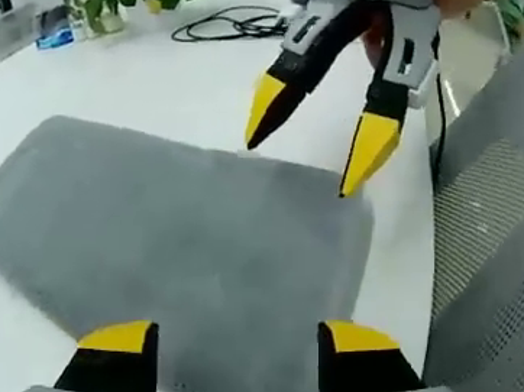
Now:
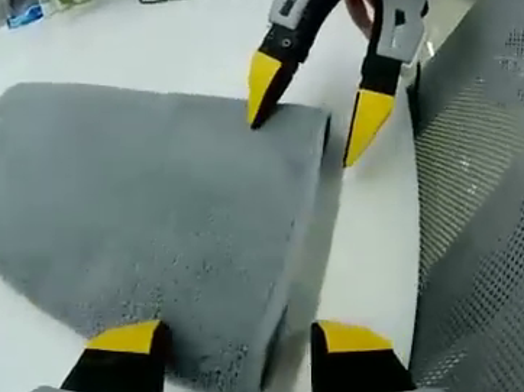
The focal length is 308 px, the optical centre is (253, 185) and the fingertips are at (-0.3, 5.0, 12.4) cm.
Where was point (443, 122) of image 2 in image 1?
[462, 181]
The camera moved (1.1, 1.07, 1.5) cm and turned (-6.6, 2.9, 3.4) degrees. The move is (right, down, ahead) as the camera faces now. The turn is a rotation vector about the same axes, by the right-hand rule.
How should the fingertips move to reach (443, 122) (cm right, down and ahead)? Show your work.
Match in image 1: (462, 181)
Lens distortion: too large to triangulate
Estimated depth ≈ 19.1 cm
Right of the camera ≈ 14.0 cm
Down from the camera ≈ -4.7 cm
From the fingertips = (right, down, depth) − fingertips = (14.0, -4.7, 19.1) − (-0.3, 5.0, 12.4) = (14.3, -9.7, 6.7) cm
If I closed now, would that point be between the fingertips? no
